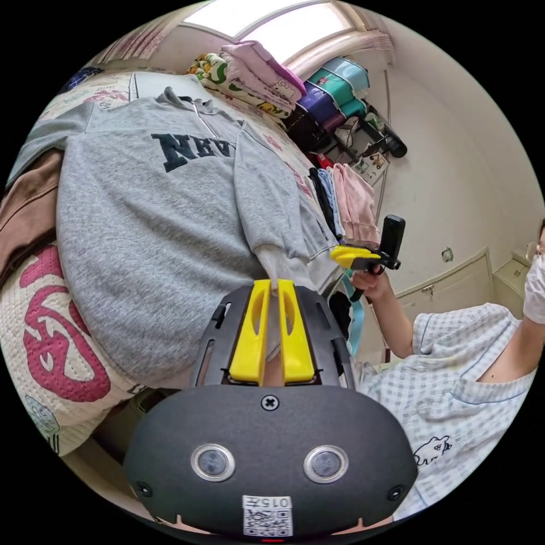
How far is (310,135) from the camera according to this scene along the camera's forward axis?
1899mm

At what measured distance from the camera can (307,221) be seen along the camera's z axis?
1.841 feet

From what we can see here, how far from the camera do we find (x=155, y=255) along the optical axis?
183 millimetres

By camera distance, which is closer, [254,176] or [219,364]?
[219,364]

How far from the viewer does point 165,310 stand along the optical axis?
6.15 inches

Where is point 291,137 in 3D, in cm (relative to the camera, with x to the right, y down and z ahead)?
(26.2, -204.3, 178.9)

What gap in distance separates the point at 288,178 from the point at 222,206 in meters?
0.42

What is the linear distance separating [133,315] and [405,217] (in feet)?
11.15

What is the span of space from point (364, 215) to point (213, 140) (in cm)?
81.8

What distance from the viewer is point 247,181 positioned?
38.8cm

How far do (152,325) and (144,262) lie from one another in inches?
3.28

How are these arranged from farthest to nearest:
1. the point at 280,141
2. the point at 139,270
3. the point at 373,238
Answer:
the point at 280,141 → the point at 373,238 → the point at 139,270

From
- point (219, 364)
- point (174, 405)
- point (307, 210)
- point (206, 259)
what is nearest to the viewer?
point (174, 405)

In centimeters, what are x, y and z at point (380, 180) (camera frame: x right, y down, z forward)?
(190.7, -172.7, 213.7)

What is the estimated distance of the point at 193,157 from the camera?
0.28 metres

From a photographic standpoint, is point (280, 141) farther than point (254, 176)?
Yes

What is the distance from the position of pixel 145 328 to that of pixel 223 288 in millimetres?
127

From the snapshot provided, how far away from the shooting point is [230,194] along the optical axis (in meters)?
0.33

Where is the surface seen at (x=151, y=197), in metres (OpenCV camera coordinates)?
(-0.206, -0.134, 0.202)

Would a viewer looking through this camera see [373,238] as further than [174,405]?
Yes

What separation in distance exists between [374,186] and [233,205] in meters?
3.07

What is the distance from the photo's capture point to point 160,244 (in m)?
0.19

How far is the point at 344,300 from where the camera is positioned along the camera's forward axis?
1.32 m
